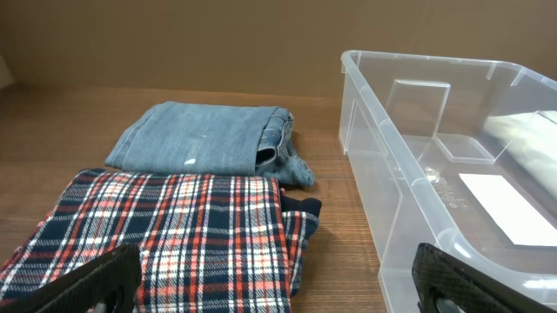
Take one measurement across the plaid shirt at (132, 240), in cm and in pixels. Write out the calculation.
True size ≈ 23.6 cm
Edges: (32, 235), (304, 250)
Size in the image = √((304 - 32)² + (250 - 235)²) = 272 px
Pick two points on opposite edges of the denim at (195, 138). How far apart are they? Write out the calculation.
True size ≈ 22.9 cm
Edges: (123, 132), (293, 147)
Size in the image = √((293 - 123)² + (147 - 132)²) = 171 px
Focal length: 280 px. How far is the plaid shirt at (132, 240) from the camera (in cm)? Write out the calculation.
Distance from the camera = focal length · true size / size in the image = 280 · 23.6 / 272 = 24.3 cm
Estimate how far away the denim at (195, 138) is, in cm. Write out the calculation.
Distance from the camera = focal length · true size / size in the image = 280 · 22.9 / 171 = 37.5 cm
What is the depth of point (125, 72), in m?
0.586
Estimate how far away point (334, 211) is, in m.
0.343
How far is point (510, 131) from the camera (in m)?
0.420
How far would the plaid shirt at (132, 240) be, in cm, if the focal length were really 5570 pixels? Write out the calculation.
Distance from the camera = focal length · true size / size in the image = 5570 · 23.6 / 272 = 483.3 cm
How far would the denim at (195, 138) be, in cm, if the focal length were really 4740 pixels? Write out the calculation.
Distance from the camera = focal length · true size / size in the image = 4740 · 22.9 / 171 = 634.8 cm
